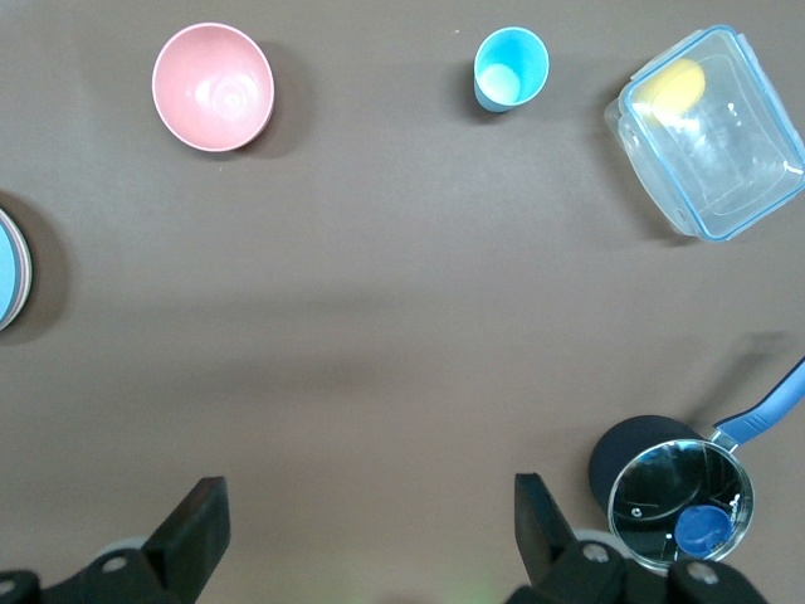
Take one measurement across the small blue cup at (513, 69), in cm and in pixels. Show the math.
Real size: about 8.0 cm
Edges: (474, 69), (547, 69)
Size in the image = 547 - 474 = 73 px
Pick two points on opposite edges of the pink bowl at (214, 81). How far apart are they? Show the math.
Real size: about 13.2 cm
Edges: (152, 87), (273, 87)
Size in the image = 273 - 152 = 121 px
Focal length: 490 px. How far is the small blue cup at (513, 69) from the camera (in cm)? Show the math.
Depth = focal length * real size / size in the image = 490 * 8.0 / 73 = 53.7 cm
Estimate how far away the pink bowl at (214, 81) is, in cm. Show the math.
Depth = focal length * real size / size in the image = 490 * 13.2 / 121 = 53.5 cm
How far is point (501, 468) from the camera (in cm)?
65.4
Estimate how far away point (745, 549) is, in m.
0.662
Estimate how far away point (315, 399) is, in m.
0.643
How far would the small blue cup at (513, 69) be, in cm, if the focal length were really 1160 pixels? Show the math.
Depth = focal length * real size / size in the image = 1160 * 8.0 / 73 = 127.1 cm
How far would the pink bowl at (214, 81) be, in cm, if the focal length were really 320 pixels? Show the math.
Depth = focal length * real size / size in the image = 320 * 13.2 / 121 = 34.9 cm
